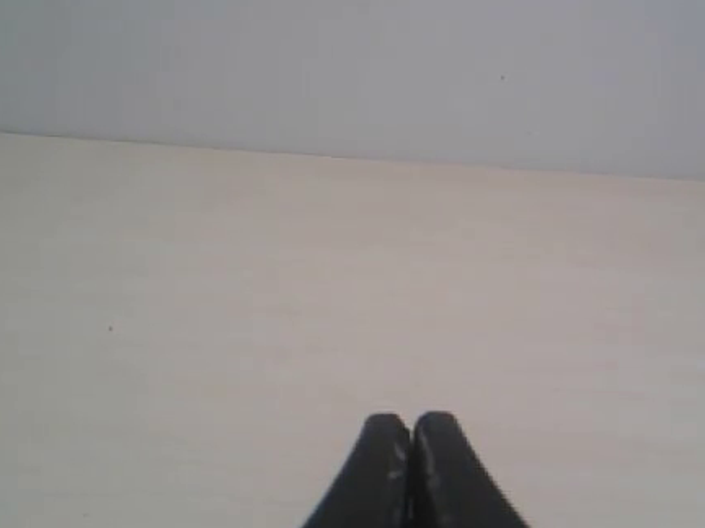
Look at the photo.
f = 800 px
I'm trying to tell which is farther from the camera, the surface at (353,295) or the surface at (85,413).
the surface at (353,295)
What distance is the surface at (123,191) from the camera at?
60.9 cm
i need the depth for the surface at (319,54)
64.0 cm
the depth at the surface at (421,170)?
67.4 cm
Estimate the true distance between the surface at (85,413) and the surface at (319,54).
35.0 cm
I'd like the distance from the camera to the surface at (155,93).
66.9 cm
